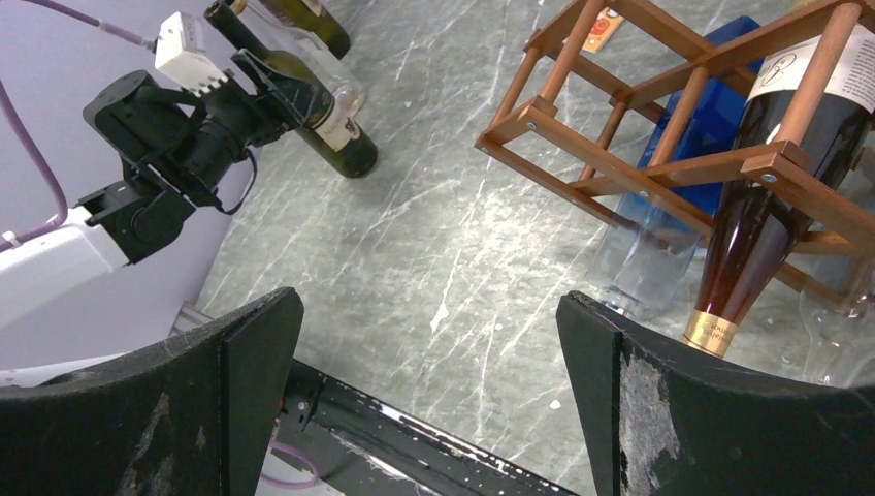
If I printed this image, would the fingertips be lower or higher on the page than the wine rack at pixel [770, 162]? Lower.
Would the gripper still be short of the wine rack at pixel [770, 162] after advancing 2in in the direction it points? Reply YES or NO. YES.
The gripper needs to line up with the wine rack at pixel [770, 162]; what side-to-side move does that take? 7.1in to the right.
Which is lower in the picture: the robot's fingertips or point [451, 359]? Point [451, 359].
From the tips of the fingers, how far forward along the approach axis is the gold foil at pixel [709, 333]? About 2.8in.
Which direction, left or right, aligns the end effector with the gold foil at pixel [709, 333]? Right.
